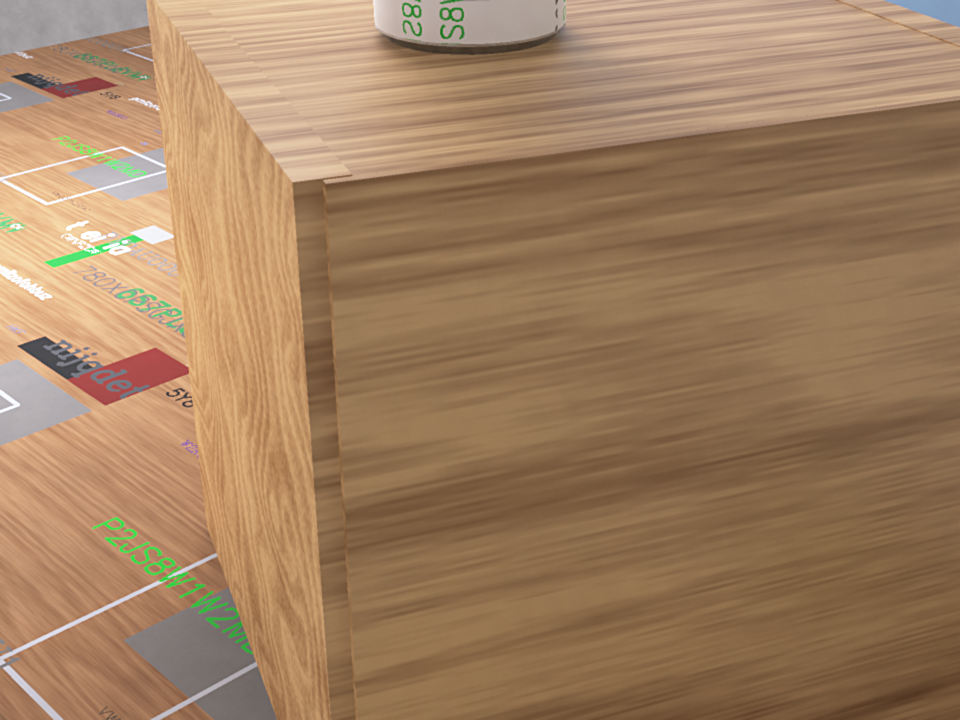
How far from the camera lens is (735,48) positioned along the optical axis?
0.522m

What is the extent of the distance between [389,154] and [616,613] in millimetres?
193

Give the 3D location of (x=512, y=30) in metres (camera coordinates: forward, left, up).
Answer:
(0.512, -0.012, 0.120)

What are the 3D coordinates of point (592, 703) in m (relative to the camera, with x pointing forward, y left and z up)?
(0.523, -0.042, -0.128)

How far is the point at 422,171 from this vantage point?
40.5 centimetres

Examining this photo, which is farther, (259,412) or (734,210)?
(259,412)

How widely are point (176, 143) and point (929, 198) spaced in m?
0.316

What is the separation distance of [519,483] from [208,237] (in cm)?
18.3

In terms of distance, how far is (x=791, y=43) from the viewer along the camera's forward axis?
52.8 centimetres

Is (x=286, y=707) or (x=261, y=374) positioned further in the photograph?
(x=286, y=707)

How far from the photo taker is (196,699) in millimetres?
629

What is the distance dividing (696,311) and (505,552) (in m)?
0.104

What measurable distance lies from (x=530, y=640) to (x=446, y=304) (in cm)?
14.0

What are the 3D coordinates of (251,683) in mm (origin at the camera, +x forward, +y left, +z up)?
(638, 104, -147)

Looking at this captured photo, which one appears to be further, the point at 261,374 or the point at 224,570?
the point at 224,570

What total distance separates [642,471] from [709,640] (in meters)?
0.089

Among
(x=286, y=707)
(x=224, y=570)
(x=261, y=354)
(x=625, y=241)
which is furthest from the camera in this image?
(x=224, y=570)

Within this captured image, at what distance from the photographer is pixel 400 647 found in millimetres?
478

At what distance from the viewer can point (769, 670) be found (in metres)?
0.550

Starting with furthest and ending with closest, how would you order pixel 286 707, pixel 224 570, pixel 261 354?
pixel 224 570 > pixel 286 707 > pixel 261 354

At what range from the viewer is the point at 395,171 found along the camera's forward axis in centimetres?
40.4

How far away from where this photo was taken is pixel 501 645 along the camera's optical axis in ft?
1.622

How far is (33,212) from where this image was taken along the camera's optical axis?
45.86 inches
